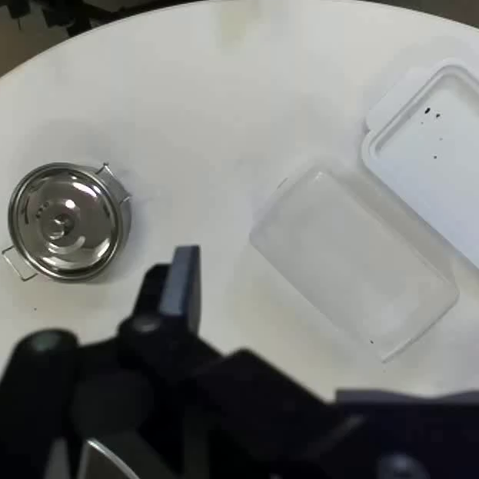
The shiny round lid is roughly 3.8 inches across.
